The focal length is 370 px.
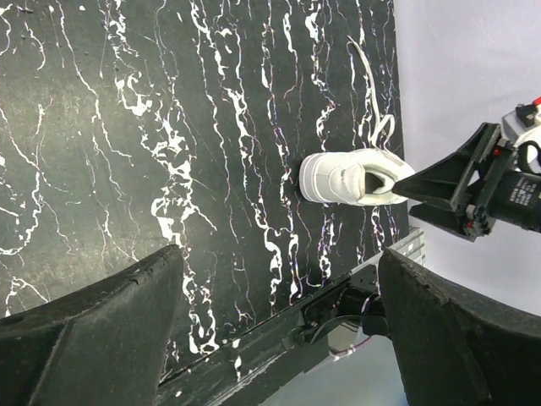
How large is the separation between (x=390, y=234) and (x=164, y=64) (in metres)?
0.534

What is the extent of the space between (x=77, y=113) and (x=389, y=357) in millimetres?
740

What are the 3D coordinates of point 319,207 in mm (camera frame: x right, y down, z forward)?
(81, 8, 594)

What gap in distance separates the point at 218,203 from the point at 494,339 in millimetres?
420

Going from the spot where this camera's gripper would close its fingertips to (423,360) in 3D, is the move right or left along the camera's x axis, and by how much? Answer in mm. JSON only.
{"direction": "right", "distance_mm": 39}

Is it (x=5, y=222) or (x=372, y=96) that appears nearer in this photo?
(x=5, y=222)

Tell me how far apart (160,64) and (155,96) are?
0.035 meters

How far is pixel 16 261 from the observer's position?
337mm

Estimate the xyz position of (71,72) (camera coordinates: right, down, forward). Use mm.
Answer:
(-189, -124, 354)

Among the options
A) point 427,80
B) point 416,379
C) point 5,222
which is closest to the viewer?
point 416,379

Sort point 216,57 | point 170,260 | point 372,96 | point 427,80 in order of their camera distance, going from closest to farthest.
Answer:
point 170,260, point 216,57, point 372,96, point 427,80

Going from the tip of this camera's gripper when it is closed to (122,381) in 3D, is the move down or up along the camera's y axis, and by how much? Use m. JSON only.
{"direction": "down", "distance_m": 0.027}

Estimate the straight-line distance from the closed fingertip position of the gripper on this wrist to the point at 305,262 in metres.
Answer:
0.443

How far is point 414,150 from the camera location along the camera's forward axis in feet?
2.482

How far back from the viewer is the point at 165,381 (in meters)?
0.443

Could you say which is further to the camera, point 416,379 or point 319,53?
point 319,53

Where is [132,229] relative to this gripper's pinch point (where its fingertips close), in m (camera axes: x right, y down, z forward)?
(-0.153, 0.010, 0.253)

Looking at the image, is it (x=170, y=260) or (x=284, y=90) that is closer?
(x=170, y=260)

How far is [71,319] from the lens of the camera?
7.6cm

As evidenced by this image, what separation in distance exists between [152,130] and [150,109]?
0.023 meters

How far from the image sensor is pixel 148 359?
0.112 meters

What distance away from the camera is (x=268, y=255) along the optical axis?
531 millimetres

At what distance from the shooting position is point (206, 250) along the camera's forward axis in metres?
0.464

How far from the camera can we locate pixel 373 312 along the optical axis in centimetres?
56.5

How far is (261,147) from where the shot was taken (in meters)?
0.508

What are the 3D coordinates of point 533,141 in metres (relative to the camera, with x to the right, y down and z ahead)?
(0.262, -0.061, 0.350)

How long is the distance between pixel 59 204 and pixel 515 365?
38.5 centimetres
